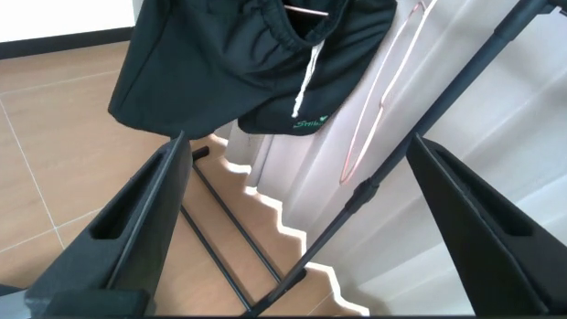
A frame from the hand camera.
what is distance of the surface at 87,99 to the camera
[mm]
I'd estimate 1456 mm.

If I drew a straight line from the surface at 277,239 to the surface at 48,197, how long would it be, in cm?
Estimated: 93.2 cm.

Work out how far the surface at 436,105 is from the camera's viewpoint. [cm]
It's 41.1 cm away.

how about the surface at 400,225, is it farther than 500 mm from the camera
Yes.

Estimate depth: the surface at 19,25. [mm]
1488 mm or so.

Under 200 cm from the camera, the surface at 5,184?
Yes.

